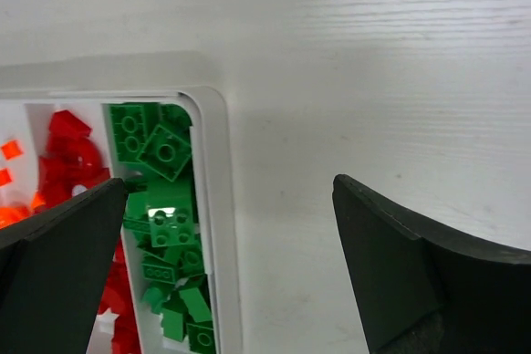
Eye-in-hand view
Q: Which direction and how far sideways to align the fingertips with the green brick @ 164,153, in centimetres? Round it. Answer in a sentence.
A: The side offset from the fingertips to the green brick @ 164,153 works out to 5 cm left.
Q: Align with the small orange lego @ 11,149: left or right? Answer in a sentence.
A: To bring the tool in line with the small orange lego @ 11,149, nudge it left.
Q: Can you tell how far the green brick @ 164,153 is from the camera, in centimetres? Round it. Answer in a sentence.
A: The green brick @ 164,153 appears at a camera distance of 27 cm.
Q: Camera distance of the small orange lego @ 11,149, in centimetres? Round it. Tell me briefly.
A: The depth of the small orange lego @ 11,149 is 35 cm.
